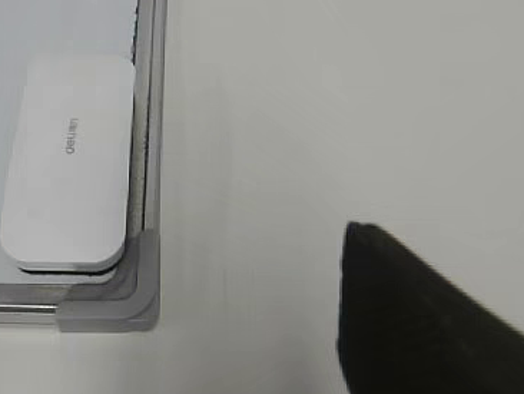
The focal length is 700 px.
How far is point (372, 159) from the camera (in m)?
0.390
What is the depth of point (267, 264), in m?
0.353
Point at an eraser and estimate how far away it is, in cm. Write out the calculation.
Position in the image: (72, 162)
Edge pixels: (11, 158), (129, 168)
Apparent span = sqrt((129 - 11)^2 + (168 - 158)^2) = 118 px
Real span: about 6.2 cm
Distance = focal length * real span / apparent span = 700 * 6.2 / 118 = 36.8 cm
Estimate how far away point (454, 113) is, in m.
0.408
